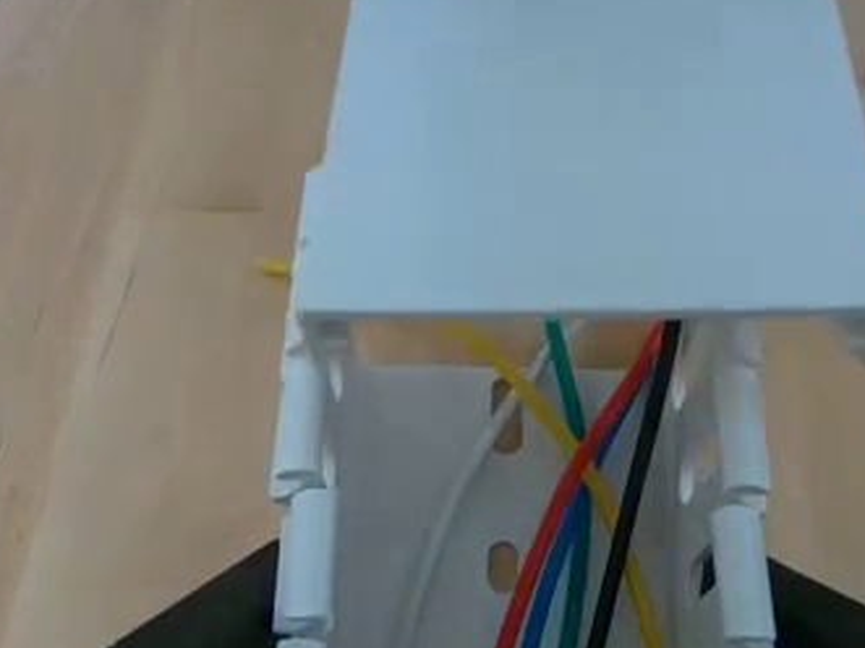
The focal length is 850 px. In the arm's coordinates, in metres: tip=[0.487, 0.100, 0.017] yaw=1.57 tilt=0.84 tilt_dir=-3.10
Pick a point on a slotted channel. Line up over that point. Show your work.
Slotted channel: pixel (314, 526)
Where the gripper would land: (516, 592)
Error right in the image ≈ -0.021 m
Error up in the image ≈ -0.003 m
Image right, in the arm's axes = (cos(yaw), sin(yaw)) = (cos(1.57), sin(1.57)) = (0.001, 1.000)
Image up, in the arm's axes = (-sin(yaw), cos(yaw)) = (-1.000, 0.001)
Move = error right × image right + error up × image up = -0.021 × (0.001, 1.000) + (-0.003) × (-1.000, 0.001) = (0.003, -0.021) m
Target = tip + move = (0.487, 0.100) + (0.003, -0.021) = (0.490, 0.079) m
Length of the move = √(0.003² + (-0.021)²) = 0.021 m
Lined up before moving (within 0.02 m)? 0.021 ≥ 0.02, so no
